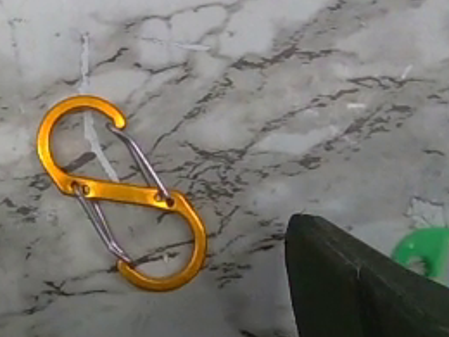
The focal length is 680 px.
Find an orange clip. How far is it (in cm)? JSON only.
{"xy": [90, 190], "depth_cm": 15.7}
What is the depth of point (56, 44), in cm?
16.4
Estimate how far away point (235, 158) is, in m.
0.163
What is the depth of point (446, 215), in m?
0.162
